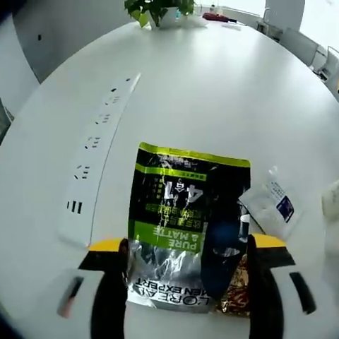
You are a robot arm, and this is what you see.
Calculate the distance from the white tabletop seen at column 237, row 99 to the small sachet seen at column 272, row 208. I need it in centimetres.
15.8 centimetres

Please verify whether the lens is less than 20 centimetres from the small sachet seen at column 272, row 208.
yes

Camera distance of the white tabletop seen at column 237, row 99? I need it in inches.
7.3 inches

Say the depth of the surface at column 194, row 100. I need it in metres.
0.188 metres

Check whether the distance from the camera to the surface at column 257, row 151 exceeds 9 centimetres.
yes

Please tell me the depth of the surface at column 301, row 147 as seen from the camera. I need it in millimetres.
140 millimetres

